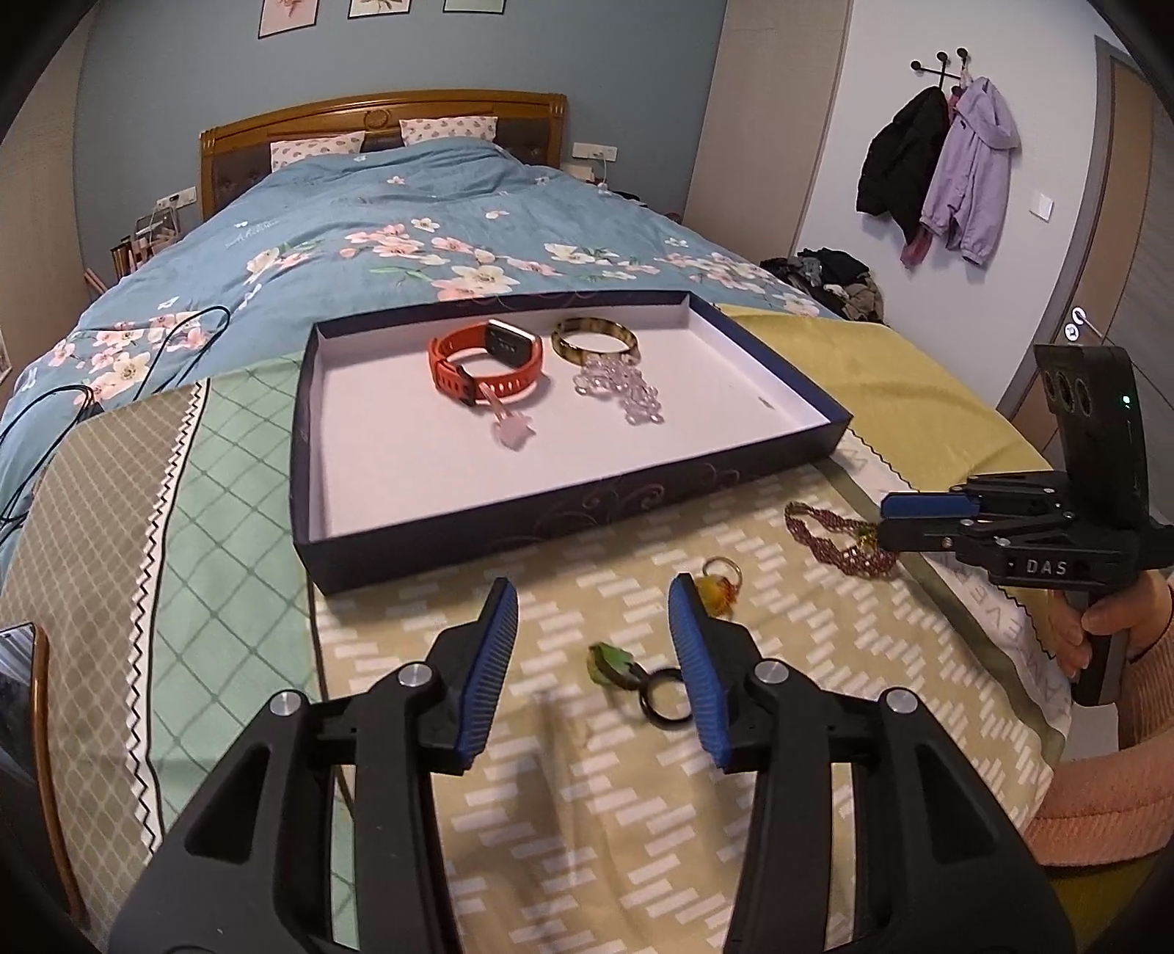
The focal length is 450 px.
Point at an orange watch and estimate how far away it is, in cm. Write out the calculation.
Location: (499, 339)
Endpoints: (431, 374), (542, 347)
Apparent size = sqrt((542 - 431)^2 + (374 - 347)^2) = 114 px
Physical size ≈ 6.7 cm
Distance = focal length * physical size / apparent size = 450 * 6.7 / 114 = 26.4 cm
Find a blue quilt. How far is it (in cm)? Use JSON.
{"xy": [446, 220], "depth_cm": 81.6}
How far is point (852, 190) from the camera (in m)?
1.392
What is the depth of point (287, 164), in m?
1.234
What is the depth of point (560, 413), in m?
0.253
